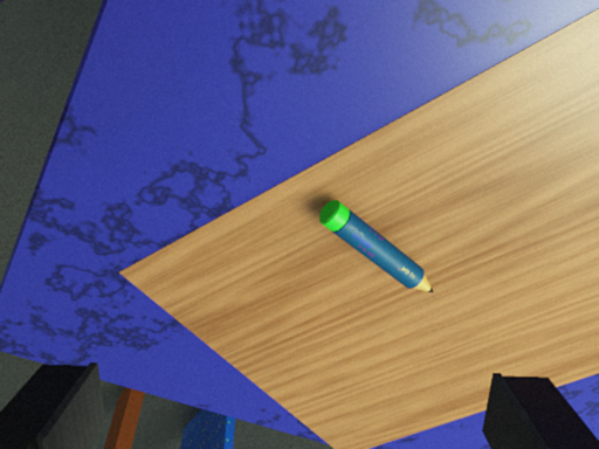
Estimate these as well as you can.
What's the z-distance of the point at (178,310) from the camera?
The camera is 28.7 centimeters from the point at (178,310).
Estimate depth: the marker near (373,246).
Its depth is about 24.2 centimeters.
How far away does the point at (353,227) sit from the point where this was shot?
Looks like 23.5 centimeters.
